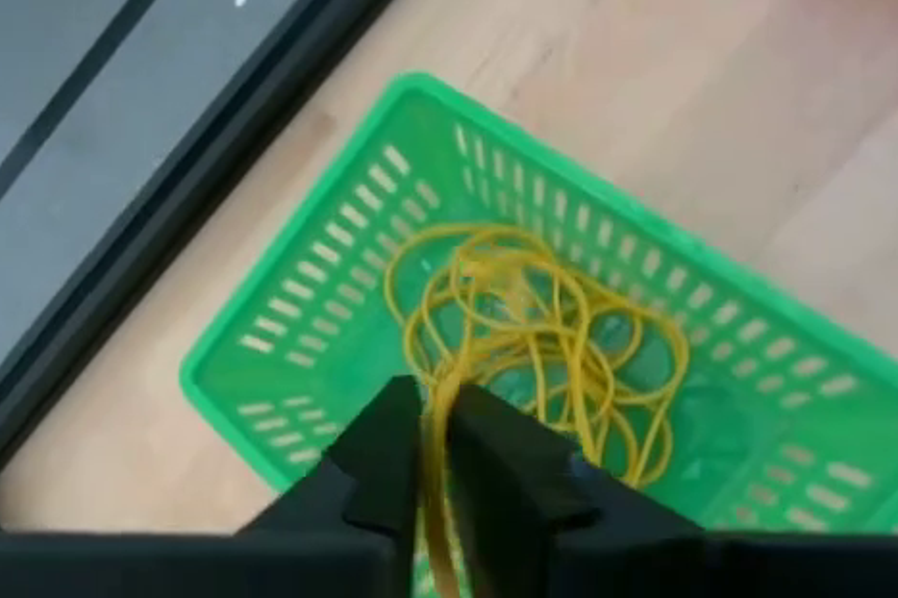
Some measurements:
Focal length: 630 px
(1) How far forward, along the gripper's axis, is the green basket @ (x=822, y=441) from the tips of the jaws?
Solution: 3.6 centimetres
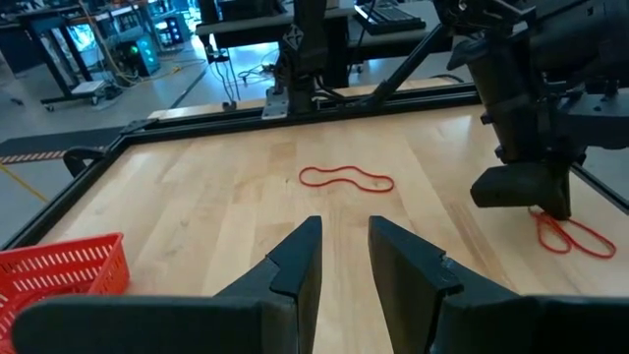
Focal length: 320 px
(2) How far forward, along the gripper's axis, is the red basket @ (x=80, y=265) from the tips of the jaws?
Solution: 18.9 centimetres
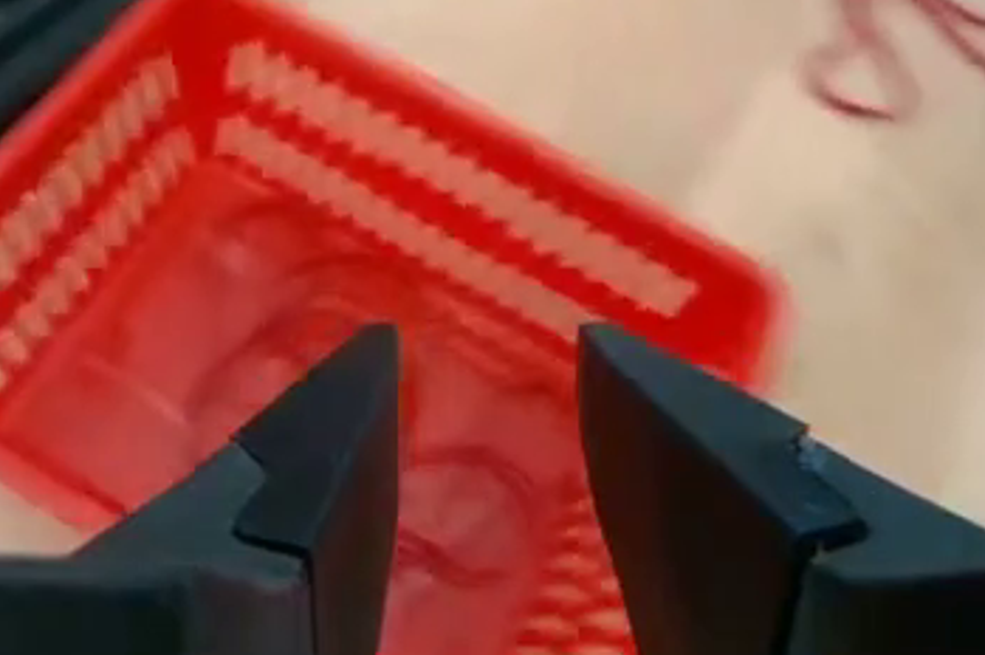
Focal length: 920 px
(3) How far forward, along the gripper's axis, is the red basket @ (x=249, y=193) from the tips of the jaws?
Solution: 13.2 centimetres
